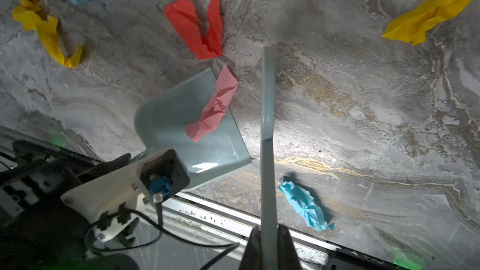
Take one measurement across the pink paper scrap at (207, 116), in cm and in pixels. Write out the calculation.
Actual span ≈ 10.7 cm
Opposite edges: (193, 140), (233, 75)
Apparent span = sqrt((233 - 193)^2 + (140 - 75)^2) = 76 px
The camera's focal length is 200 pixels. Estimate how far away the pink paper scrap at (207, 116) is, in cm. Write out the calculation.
Depth = focal length * actual span / apparent span = 200 * 10.7 / 76 = 28.2 cm
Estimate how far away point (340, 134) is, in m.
0.24
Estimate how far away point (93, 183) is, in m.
0.17
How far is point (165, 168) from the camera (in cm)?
17.5
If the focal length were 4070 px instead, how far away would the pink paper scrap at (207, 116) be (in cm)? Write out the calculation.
Depth = focal length * actual span / apparent span = 4070 * 10.7 / 76 = 573.0 cm
